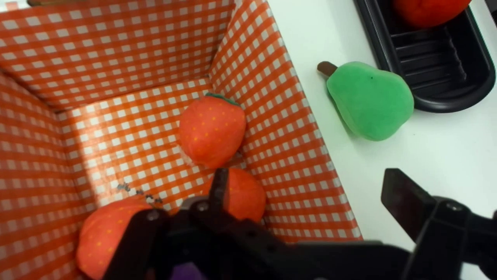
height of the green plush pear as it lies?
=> 5.9cm
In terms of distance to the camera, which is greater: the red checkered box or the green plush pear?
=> the green plush pear
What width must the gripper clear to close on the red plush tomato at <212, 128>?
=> 5.0cm
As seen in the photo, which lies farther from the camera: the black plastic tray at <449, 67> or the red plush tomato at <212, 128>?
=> the black plastic tray
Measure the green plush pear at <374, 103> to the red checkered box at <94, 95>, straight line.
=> 23.3cm
